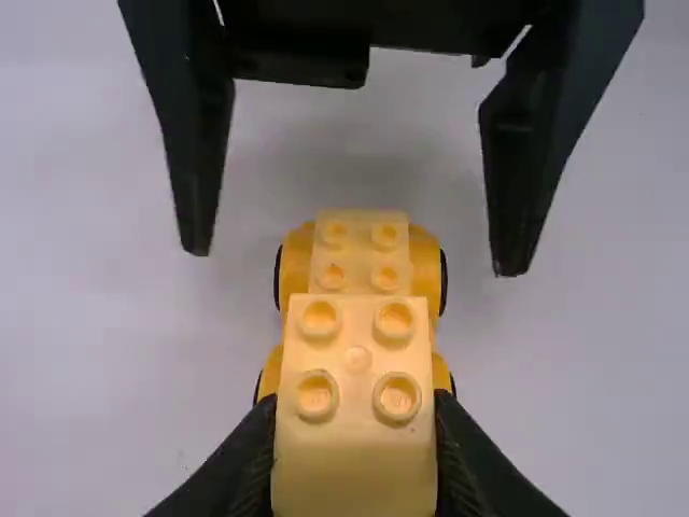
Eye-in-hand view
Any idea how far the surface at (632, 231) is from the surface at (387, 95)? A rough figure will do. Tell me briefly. About 0.15 m.
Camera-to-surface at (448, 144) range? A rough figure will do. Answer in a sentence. The camera is 0.22 m from the surface at (448, 144).
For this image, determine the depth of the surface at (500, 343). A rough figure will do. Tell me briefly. 0.16 m, roughly.
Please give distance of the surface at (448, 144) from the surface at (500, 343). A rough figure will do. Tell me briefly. approx 0.11 m
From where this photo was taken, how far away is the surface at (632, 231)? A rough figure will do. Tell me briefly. 0.19 m from the camera.
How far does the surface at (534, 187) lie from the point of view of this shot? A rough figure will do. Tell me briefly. Approximately 0.12 m.
